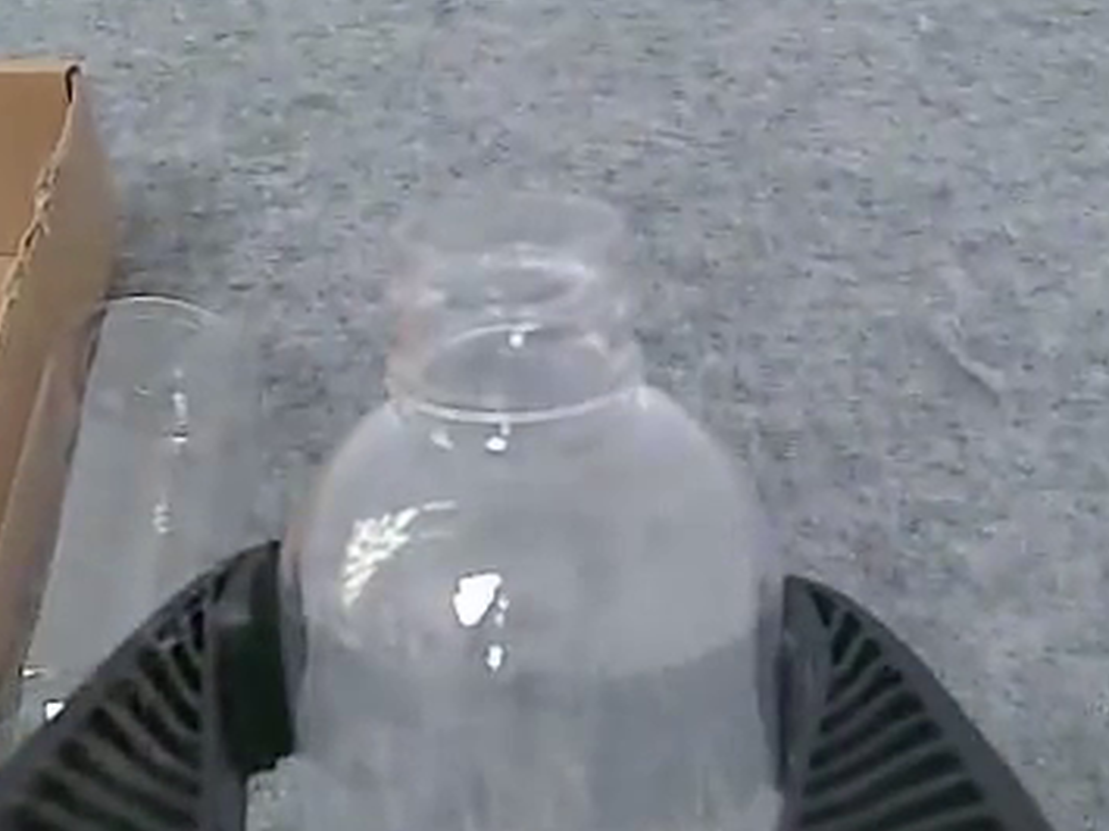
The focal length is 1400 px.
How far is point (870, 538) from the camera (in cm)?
29.8
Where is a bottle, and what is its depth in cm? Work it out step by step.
Location: (529, 582)
Edge pixels: (304, 631), (773, 631)
Apparent span = 773 − 304 = 469 px
True span ≈ 4.0 cm
Depth = focal length × true span ÷ apparent span = 1400 × 4.0 ÷ 469 = 11.9 cm
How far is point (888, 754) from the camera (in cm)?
10.1
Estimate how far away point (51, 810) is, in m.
0.09
